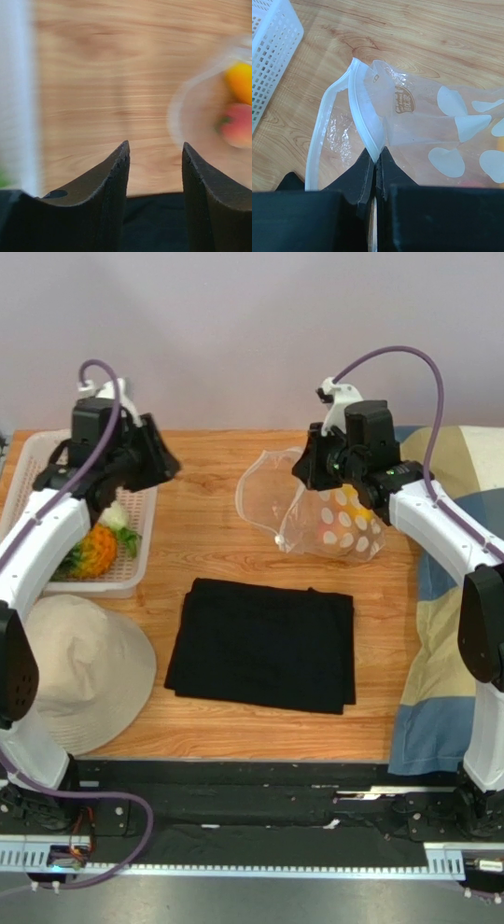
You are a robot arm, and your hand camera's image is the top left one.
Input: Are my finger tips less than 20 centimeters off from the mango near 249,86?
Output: no
